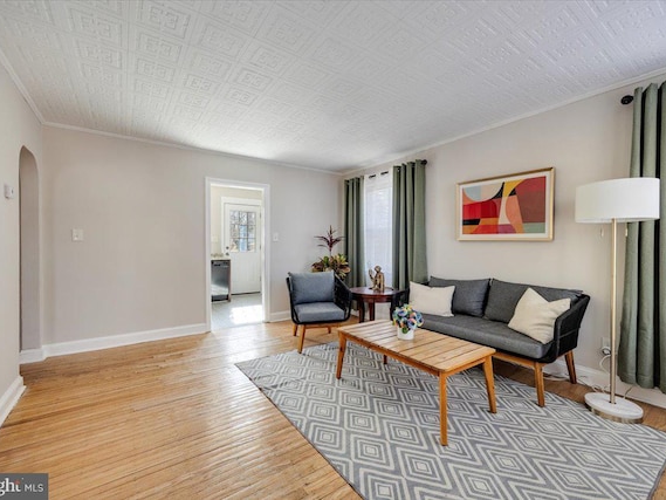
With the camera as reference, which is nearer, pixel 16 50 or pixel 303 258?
pixel 16 50

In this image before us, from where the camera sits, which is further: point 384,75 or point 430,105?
point 430,105

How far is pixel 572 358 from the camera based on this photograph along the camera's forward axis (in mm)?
2710

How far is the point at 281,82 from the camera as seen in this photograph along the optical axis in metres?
2.49

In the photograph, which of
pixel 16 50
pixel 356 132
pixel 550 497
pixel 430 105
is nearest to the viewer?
pixel 550 497

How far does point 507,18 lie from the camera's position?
1762 mm

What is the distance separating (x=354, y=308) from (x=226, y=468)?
3776 millimetres

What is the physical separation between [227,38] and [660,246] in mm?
3356

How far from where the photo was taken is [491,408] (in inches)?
87.2

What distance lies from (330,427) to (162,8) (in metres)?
2.73

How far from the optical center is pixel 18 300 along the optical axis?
266 centimetres

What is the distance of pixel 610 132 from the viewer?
254 cm

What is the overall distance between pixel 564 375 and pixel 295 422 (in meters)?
2.49

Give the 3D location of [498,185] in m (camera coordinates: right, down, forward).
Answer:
(1.80, -0.70, 3.30)

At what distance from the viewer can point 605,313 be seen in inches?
101

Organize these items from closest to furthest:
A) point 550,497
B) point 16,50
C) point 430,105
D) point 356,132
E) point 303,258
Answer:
point 550,497
point 16,50
point 430,105
point 356,132
point 303,258

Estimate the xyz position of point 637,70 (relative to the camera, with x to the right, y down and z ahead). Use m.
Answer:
(2.34, -1.37, 2.29)

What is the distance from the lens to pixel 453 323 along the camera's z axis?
2.95m

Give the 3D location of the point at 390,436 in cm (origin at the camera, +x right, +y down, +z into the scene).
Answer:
(37, 120, 198)

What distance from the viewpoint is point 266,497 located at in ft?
5.00

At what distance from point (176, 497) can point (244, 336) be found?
8.74ft

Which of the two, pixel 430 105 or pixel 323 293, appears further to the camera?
pixel 323 293

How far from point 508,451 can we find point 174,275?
13.4 feet
